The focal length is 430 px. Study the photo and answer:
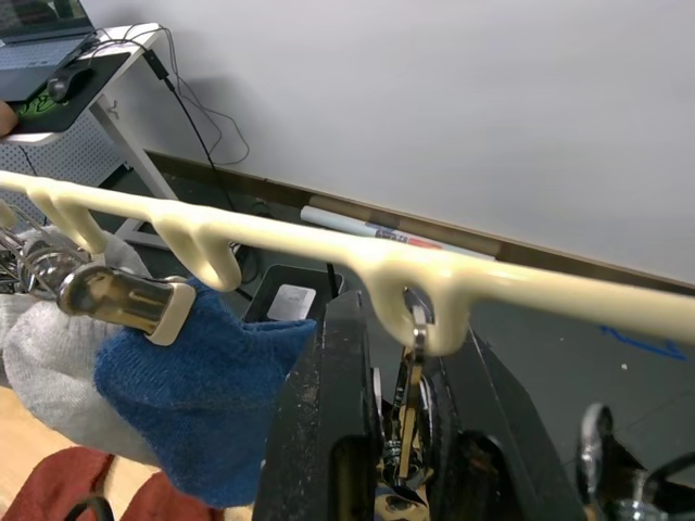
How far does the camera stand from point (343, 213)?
1300 mm

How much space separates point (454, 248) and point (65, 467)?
99.3 cm

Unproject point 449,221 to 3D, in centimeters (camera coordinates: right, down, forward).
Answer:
(28.4, -11.3, 118.9)

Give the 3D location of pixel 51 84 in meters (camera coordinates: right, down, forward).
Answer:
(-0.612, -0.369, 0.855)

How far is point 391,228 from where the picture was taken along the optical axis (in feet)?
4.01

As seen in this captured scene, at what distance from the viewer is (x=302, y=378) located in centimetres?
7.0

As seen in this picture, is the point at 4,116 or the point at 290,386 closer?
the point at 290,386

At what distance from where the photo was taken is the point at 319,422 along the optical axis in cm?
6.2

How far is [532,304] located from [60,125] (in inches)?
38.48

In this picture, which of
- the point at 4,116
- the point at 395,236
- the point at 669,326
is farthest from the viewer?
the point at 395,236

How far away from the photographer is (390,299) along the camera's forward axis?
0.07 meters

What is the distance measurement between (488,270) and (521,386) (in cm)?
2.2

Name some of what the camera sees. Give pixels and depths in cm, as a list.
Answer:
- clip (409, 417): 7.9 cm

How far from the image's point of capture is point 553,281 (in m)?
0.06

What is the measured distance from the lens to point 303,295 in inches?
45.12

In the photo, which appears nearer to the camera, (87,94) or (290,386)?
(290,386)

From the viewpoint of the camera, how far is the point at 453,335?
6.8cm

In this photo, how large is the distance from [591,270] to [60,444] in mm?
1138
